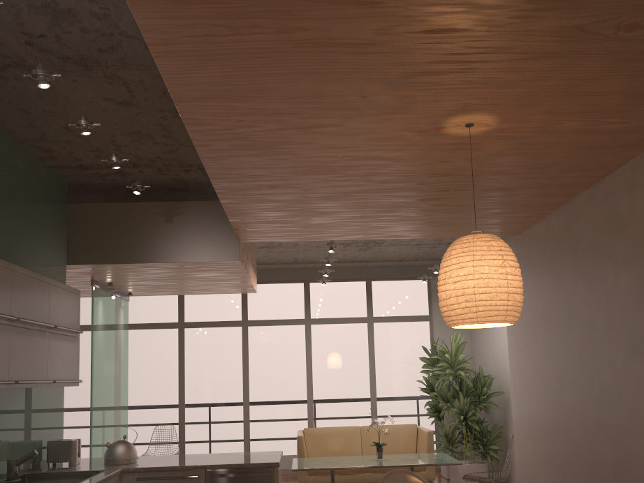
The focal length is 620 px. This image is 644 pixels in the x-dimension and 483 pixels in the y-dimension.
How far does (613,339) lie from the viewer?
157 inches

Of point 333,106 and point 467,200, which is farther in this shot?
point 467,200

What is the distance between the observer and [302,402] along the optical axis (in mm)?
9667

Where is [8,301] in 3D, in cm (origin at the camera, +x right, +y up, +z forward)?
(-185, -36, 364)

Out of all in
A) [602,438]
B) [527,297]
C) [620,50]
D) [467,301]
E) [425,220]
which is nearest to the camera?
[620,50]

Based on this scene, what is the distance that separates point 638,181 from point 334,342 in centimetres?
669

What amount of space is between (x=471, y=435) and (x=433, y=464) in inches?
78.0

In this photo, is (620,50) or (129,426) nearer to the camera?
(620,50)

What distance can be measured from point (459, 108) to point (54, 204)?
3.84m

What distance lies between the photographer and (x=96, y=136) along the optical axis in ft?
15.7

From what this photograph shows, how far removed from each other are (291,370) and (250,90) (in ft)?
24.6

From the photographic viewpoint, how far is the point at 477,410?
862cm

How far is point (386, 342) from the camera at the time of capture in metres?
9.92

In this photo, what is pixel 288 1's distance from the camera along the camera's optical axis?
216cm

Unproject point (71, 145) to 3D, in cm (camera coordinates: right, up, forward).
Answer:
(-195, 74, 493)

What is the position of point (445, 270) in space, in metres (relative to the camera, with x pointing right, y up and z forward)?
(0.60, -0.14, 2.97)

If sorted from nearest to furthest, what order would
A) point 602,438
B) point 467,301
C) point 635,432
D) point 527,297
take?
1. point 467,301
2. point 635,432
3. point 602,438
4. point 527,297

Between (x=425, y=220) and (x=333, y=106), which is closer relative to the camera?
(x=333, y=106)

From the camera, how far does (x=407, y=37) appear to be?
2.40 metres

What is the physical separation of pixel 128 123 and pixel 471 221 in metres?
2.80

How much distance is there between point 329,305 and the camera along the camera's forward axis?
10.0 m

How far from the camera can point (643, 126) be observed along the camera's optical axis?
10.8 ft

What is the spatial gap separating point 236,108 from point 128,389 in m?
7.78
